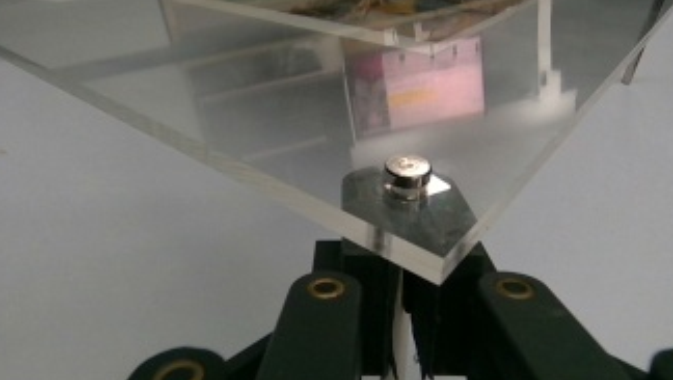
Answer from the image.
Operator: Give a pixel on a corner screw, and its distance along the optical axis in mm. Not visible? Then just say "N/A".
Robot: (406, 173), 80 millimeters
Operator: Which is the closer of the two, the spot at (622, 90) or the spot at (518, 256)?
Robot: The spot at (518, 256) is closest.
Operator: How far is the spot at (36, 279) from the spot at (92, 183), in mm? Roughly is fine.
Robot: Around 42 millimeters.
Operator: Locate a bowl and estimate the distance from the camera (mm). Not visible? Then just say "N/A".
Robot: N/A
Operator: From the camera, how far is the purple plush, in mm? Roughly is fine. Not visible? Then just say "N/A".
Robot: N/A
